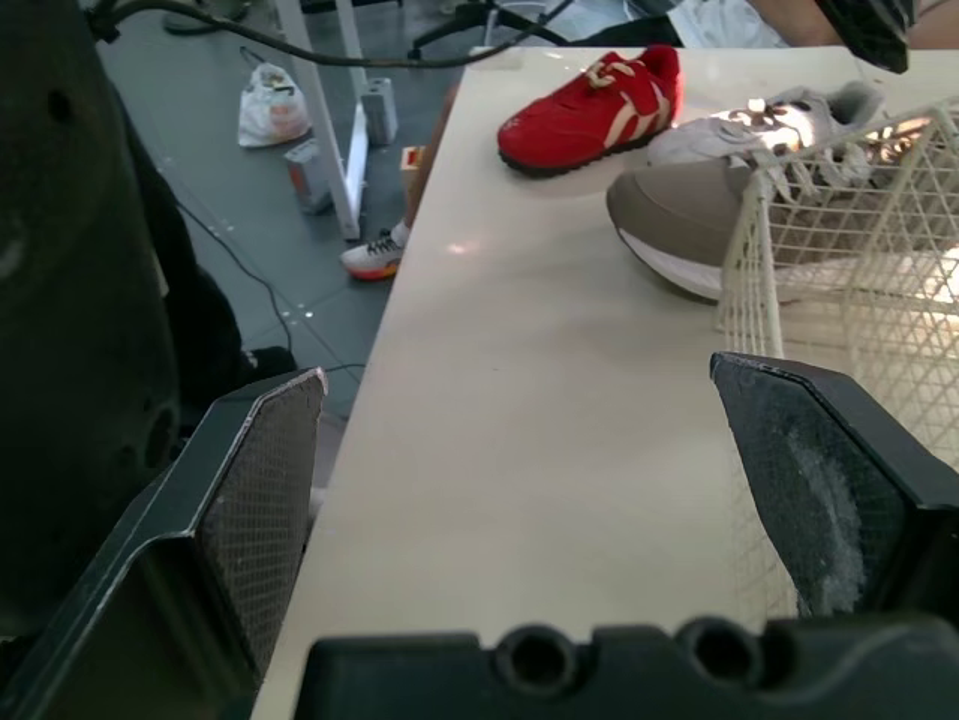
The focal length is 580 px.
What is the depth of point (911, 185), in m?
0.276
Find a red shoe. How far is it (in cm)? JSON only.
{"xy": [621, 104], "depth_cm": 45.1}
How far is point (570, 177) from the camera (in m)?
0.472
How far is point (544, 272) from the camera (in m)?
0.401
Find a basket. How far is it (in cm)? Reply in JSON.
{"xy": [841, 276], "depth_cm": 33.5}
